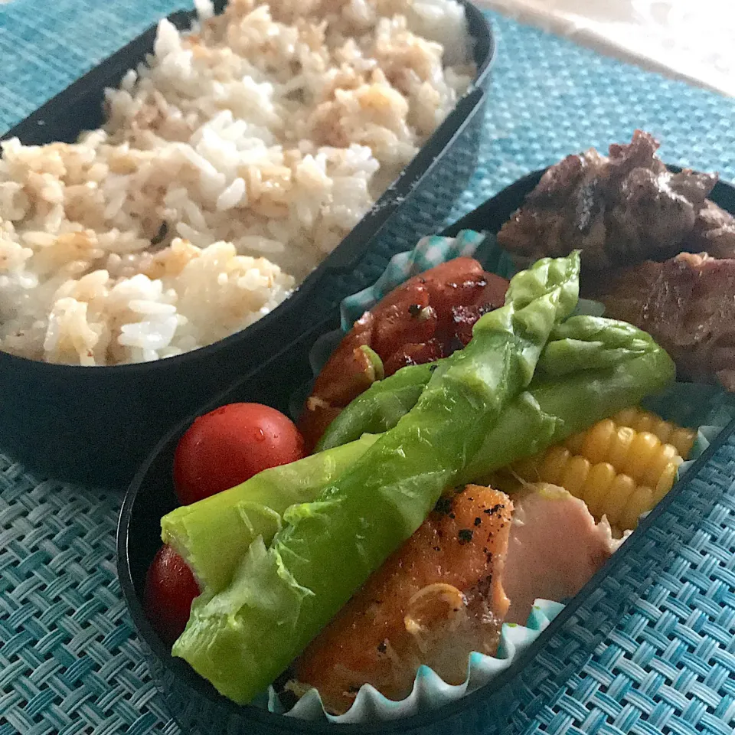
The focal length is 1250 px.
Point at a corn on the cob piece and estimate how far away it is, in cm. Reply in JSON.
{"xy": [615, 465], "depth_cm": 24.6}
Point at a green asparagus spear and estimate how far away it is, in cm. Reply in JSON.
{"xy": [374, 498], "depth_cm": 21.3}
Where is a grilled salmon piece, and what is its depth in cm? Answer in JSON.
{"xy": [420, 606], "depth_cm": 21.1}
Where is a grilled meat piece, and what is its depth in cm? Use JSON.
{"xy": [610, 208], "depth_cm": 29.0}
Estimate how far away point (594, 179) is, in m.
0.294
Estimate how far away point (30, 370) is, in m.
0.253
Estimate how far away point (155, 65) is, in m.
0.355
